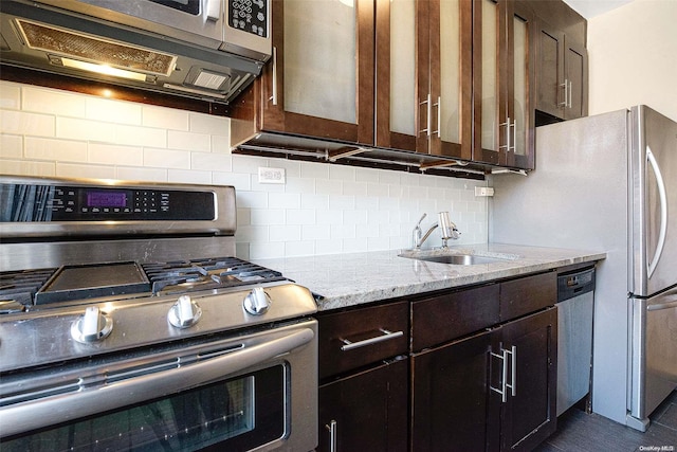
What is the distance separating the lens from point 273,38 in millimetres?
1105

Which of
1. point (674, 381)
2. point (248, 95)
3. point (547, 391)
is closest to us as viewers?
point (248, 95)

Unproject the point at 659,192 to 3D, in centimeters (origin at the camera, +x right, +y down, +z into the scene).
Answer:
(171, -18, 181)

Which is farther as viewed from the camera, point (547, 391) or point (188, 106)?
point (547, 391)

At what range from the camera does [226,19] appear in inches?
37.5

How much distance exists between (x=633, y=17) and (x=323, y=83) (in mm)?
2668

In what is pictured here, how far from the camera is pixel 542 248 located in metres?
2.09

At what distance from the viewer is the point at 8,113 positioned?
1.01 meters

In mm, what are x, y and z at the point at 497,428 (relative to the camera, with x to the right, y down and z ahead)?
(604, 766, 1289)

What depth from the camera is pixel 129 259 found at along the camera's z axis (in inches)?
43.1

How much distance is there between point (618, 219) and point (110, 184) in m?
2.33

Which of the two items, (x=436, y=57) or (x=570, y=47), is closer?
(x=436, y=57)

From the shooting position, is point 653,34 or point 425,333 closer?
point 425,333

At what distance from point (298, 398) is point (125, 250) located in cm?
74

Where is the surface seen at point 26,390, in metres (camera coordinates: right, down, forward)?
(-0.47, 0.25, 0.51)

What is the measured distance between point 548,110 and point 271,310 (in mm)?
2280

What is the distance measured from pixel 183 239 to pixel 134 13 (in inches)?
26.3

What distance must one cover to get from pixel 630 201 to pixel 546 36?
1168 millimetres

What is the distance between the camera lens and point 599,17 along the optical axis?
8.48 feet

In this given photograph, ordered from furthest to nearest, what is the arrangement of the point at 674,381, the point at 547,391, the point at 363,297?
the point at 674,381 → the point at 547,391 → the point at 363,297

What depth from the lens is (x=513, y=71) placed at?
1.93m

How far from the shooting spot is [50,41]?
0.91 m

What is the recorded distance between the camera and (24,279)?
2.65ft
